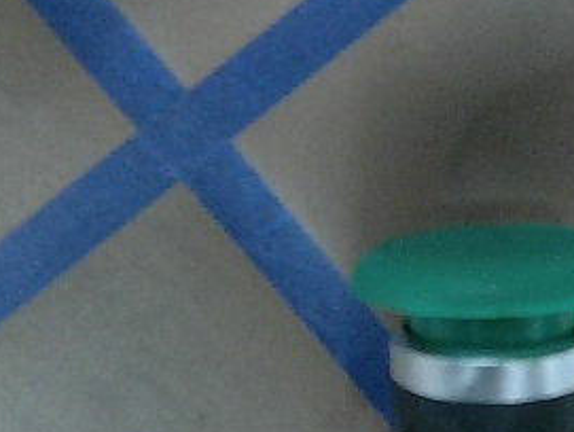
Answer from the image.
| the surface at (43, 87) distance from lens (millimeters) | 160 |
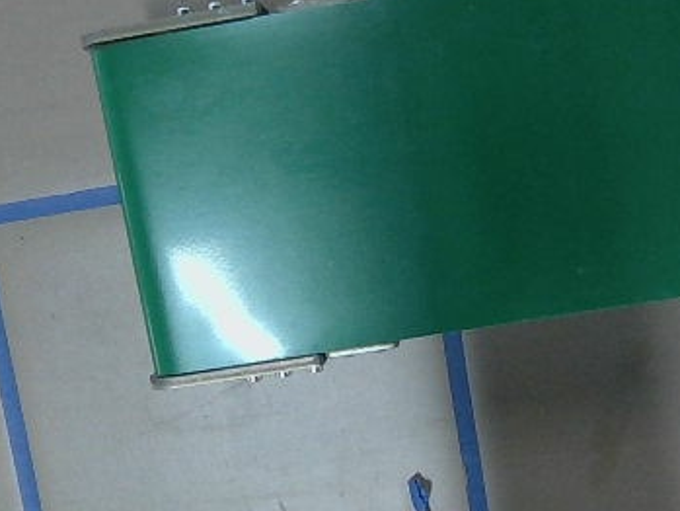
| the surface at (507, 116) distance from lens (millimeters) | 384 |
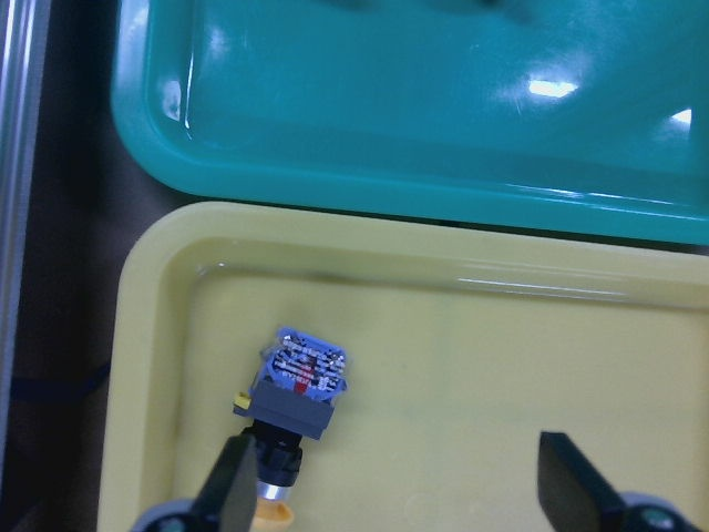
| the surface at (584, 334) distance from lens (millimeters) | 266 |
